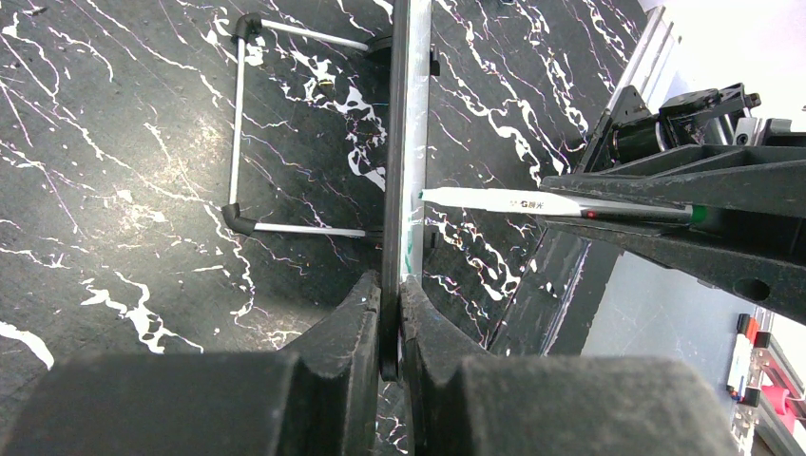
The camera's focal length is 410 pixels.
Side offset from my fingertips to the marker?
=> From here, 0.046 m to the right.
How much distance separates the camera from the marker?
=> 0.177 m or so.
